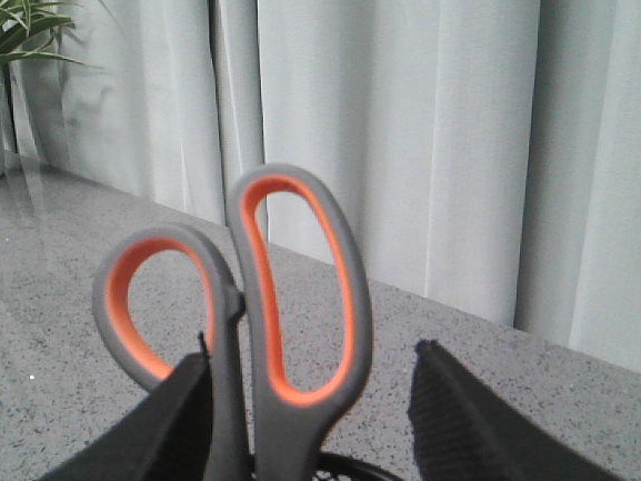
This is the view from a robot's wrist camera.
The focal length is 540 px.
Q: Figure out whether pixel column 134, row 77 or pixel column 338, row 247 is nearer the camera.
A: pixel column 338, row 247
Q: What distance is pixel column 427, row 96 from the camera at (millimetres)? Roughly is fine. Just the number.
A: 453
Q: I want to know how far pixel column 112, row 472 is from the camera. Use millimetres. Roughly is fine. Just the number.
A: 71
